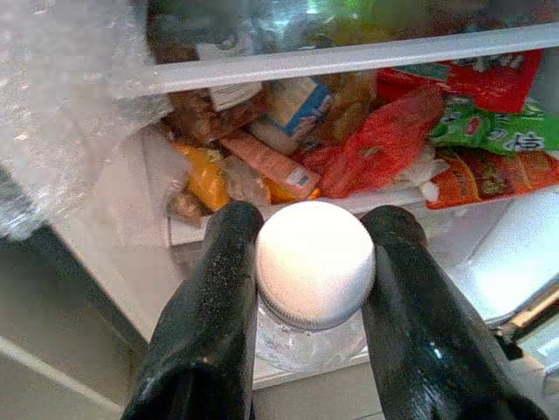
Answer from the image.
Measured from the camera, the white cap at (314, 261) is 8.0 cm away.
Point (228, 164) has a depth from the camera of 47.0 cm.
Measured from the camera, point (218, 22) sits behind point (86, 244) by 16.9 cm.
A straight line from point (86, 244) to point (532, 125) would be 52.0 cm long.
